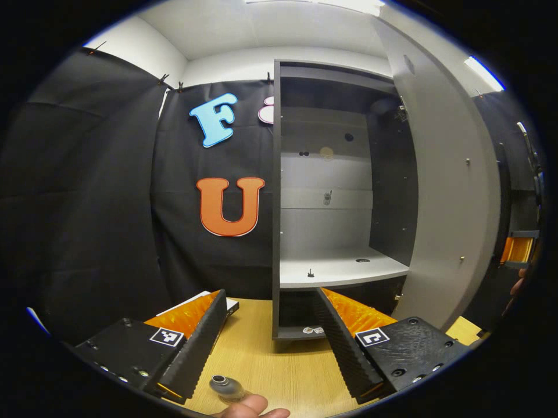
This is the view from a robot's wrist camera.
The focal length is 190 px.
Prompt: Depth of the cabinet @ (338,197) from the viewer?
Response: Maybe 61.4 cm.

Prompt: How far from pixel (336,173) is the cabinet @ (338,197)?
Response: The distance is about 9.7 cm.

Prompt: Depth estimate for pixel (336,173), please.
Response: Close to 61.6 cm.

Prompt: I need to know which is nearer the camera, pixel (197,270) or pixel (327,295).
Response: Pixel (327,295) is closer.

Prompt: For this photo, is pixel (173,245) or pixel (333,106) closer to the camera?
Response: Pixel (333,106) is closer.

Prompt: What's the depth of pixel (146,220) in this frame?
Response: About 68.6 cm.

